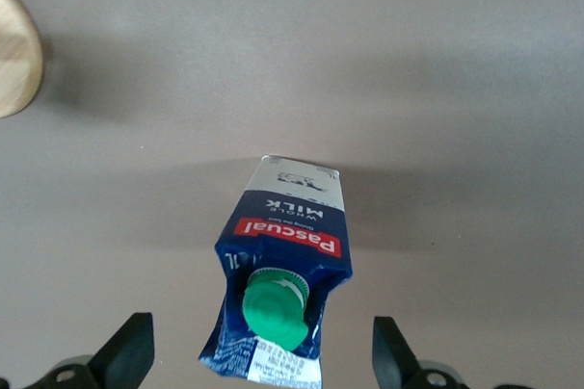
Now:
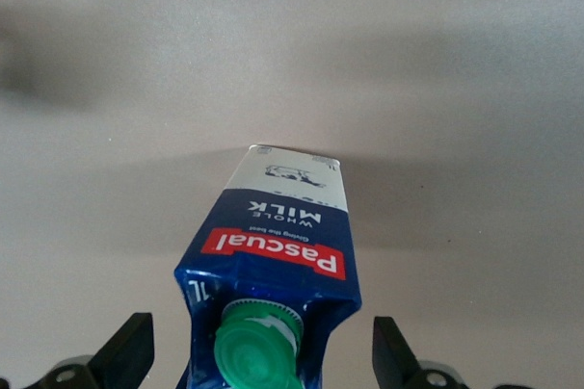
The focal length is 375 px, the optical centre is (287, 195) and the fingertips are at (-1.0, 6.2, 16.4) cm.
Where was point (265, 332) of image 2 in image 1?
[281, 290]
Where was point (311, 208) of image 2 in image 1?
[315, 207]
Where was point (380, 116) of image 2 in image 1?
[375, 133]
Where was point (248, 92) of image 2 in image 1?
[262, 111]
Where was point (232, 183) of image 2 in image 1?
[251, 185]
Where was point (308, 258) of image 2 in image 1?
[313, 241]
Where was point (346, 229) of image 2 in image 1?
[342, 223]
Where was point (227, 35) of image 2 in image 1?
[247, 63]
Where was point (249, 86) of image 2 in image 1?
[263, 105]
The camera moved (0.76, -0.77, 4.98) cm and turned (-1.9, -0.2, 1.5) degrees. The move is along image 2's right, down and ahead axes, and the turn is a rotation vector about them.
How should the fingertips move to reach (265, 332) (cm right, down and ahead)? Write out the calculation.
Match in image 1: (281, 290)
Lens distortion: small
With the camera's turn undone = (281, 290) rotated by (1.9, 0.2, -1.5) degrees = (285, 277)
Shift in y = 277 - 332 = -55 px
Pixels from centre = 277 - 195 = 82 px
Depth = (focal length * move down - pixels from centre * move ahead) / shift = (375 * (-0.77) - 82 * 4.98) / (-55) = (-288.75 - 408.36) / (-55) = -697.11 / (-55) = 12.7 cm
Right of the camera = (x - centre x) * depth / focal length = (265 - 287) * 12.7 / 375 = -0.7 cm
Down from the camera = (y - centre y) * depth / focal length = (332 - 195) * 12.7 / 375 = 4.6 cm
Offset = (right, down, depth) - fingertips = (-0.7, 4.6, 12.7) - (-1.0, 6.2, 16.4) = (0.3, -1.6, -3.7) cm
Between the fingers? no
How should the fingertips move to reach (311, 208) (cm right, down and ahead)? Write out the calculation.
Match in image 1: (315, 207)
Lens distortion: small
With the camera's turn undone = (315, 207) rotated by (1.9, 0.2, -1.5) degrees = (316, 194)
Shift in y = 194 - 208 = -14 px
Pixels from centre = 194 - 195 = -1 px
Depth = (focal length * move down - pixels from centre * move ahead) / shift = (375 * (-0.77) - (-1) * 4.98) / (-14) = (-288.75 - (-4.98)) / (-14) = -283.77 / (-14) = 20.3 cm
Right of the camera = (x - centre x) * depth / focal length = (311 - 287) * 20.3 / 375 = 1.3 cm
Down from the camera = (y - centre y) * depth / focal length = (208 - 195) * 20.3 / 375 = 0.7 cm
Offset = (right, down, depth) - fingertips = (1.3, 0.7, 20.3) - (-1.0, 6.2, 16.4) = (2.3, -5.5, 3.9) cm
Between the fingers? no
